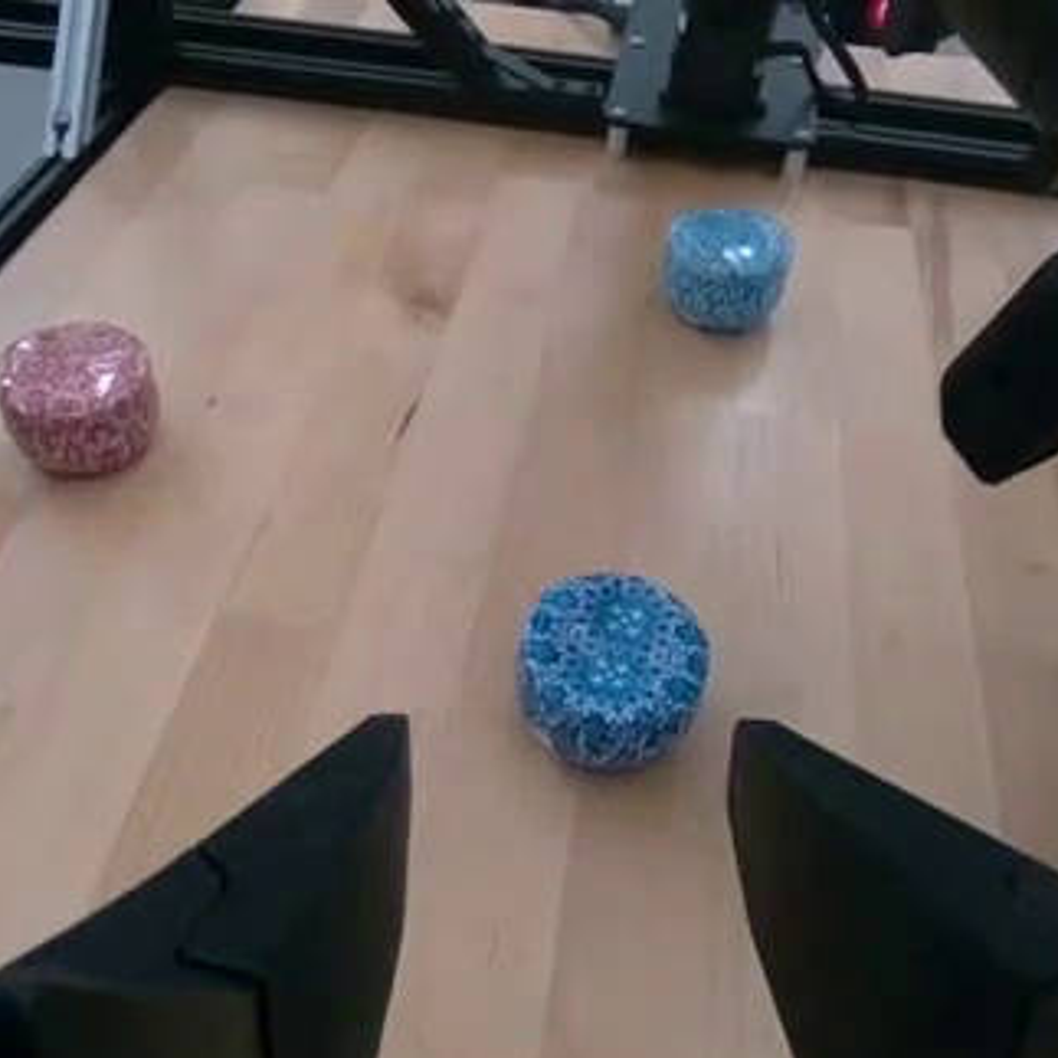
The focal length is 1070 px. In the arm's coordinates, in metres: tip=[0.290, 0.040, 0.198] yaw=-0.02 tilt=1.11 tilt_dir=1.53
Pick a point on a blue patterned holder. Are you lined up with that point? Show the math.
Blue patterned holder: at (614, 640)
Spot straight below the gripper: below the picture
Offset right in the picture ≈ 0.037 m
Offset up in the picture ≈ 0.161 m
Picture right, in the arm's axes = (cos(yaw), sin(yaw)) = (cos(-0.02), sin(-0.02)) = (1.000, -0.020)
Picture up, in the arm's axes = (-sin(yaw), cos(yaw)) = (0.020, 1.000)
Move = offset right × picture right + offset up × picture up = 0.037 × (1.000, -0.020) + 0.161 × (0.020, 1.000) = (0.040, 0.160) m
New position = tip + move = (0.290, 0.040) + (0.040, 0.160) = (0.330, 0.200) m
Length of the move = √(0.040² + 0.160²) = 0.165 m
Lined up (within 0.02 m)? 0.165 ≥ 0.02, so no
